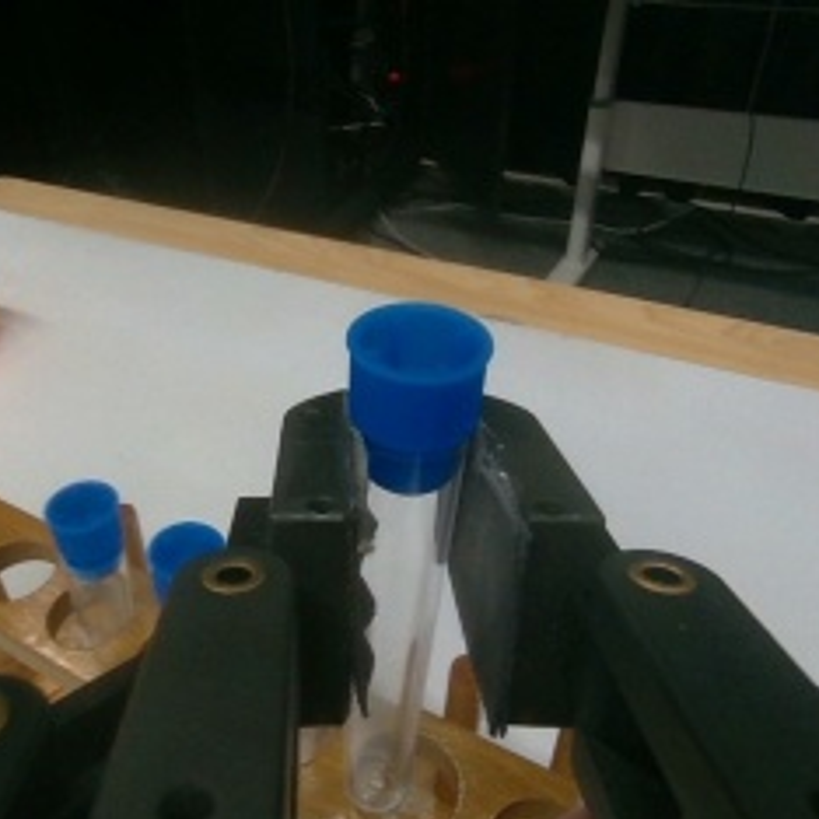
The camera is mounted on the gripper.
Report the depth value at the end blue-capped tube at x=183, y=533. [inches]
6 inches

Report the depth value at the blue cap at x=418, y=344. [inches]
3 inches

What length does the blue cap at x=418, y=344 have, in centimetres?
2 centimetres

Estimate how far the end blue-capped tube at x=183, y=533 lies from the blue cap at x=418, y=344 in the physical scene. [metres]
0.10 metres

